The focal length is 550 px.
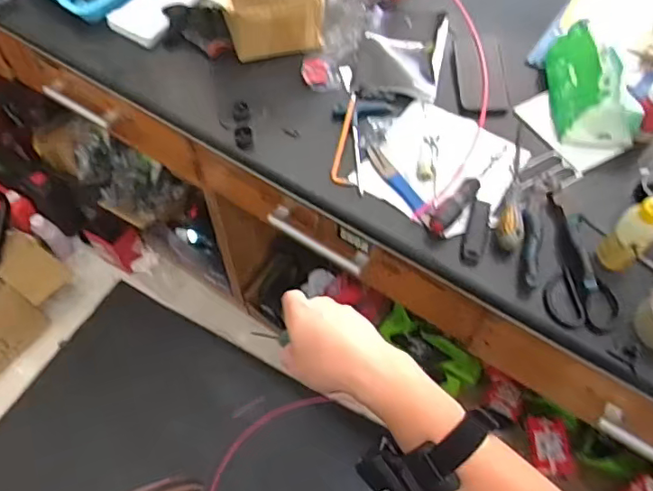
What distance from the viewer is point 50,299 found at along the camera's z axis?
1.662 m

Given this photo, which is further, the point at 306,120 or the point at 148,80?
the point at 148,80

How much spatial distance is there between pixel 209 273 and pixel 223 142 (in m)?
0.722

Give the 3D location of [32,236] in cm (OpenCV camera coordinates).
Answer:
(-89.6, -2.9, 164.7)

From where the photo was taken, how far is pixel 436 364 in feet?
4.750

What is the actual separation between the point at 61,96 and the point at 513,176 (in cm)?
88.6

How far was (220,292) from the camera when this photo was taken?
1.549m

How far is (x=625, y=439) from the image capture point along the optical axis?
80.3 centimetres

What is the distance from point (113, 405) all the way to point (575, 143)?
4.387 ft

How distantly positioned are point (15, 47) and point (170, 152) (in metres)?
0.471

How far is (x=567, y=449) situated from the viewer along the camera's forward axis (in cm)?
132.6

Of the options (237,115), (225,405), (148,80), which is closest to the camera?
(237,115)

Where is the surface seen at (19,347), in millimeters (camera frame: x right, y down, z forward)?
(-861, 286, 1525)

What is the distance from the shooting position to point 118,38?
985mm

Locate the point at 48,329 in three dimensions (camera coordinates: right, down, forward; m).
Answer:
(-0.823, 0.249, 1.610)

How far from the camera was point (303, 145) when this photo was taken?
84.2 cm

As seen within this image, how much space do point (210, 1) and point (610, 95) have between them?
0.673 meters

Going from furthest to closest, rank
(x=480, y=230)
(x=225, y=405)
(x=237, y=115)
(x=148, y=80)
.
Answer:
(x=225, y=405) > (x=148, y=80) > (x=237, y=115) > (x=480, y=230)

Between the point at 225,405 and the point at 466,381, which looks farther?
the point at 225,405

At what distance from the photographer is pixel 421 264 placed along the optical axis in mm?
798

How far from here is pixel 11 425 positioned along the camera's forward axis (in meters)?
1.430

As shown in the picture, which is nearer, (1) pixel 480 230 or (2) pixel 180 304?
(1) pixel 480 230

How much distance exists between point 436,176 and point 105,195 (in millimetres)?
960
